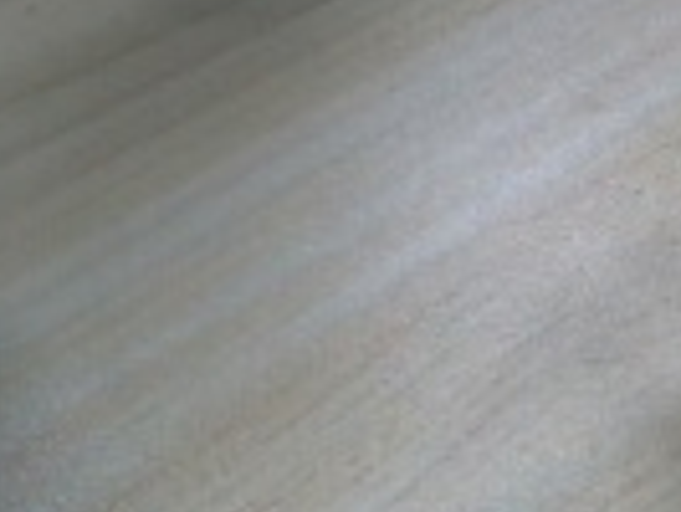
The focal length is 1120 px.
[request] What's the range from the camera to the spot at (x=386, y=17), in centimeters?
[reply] The depth is 13 centimeters.
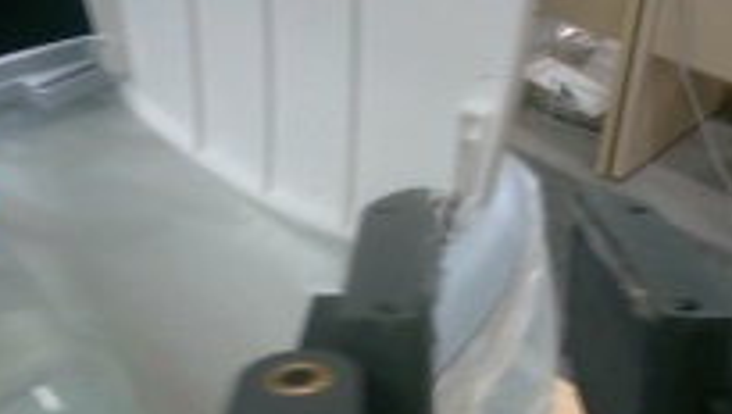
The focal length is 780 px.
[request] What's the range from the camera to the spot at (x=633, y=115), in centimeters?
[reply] The depth is 166 centimeters.
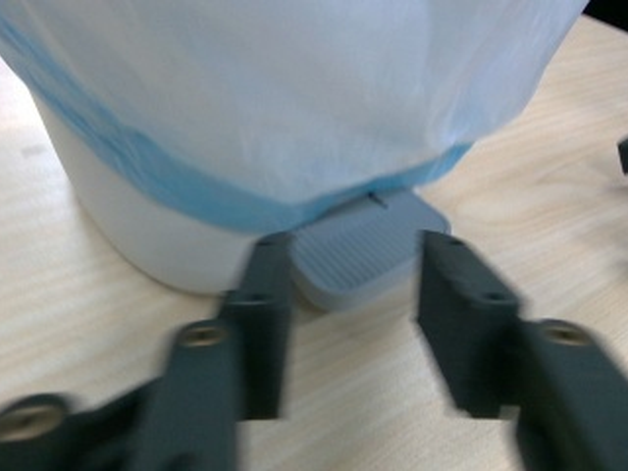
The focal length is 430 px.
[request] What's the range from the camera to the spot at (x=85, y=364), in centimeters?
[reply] The depth is 15 centimeters.
